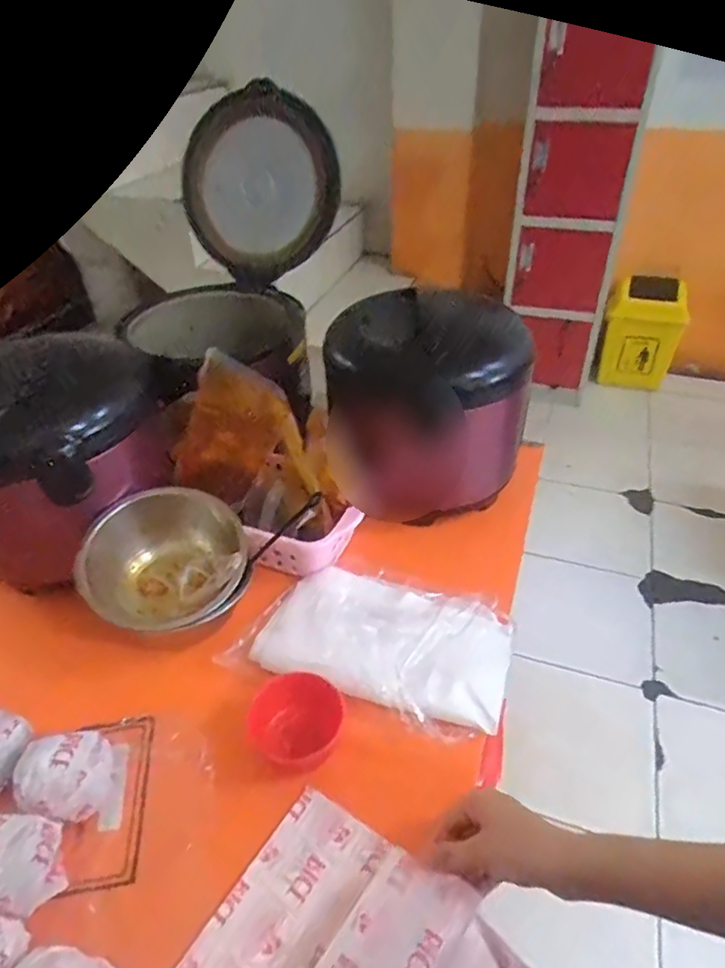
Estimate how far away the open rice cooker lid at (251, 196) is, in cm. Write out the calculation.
Opposite edges: (260, 78), (260, 289)
Physical size ≈ 33.0 cm
Size in the image = 289 - 78 = 211 px
Focal length ≈ 600 px
Depth = focal length * physical size / size in the image = 600 * 33.0 / 211 = 93.8 cm
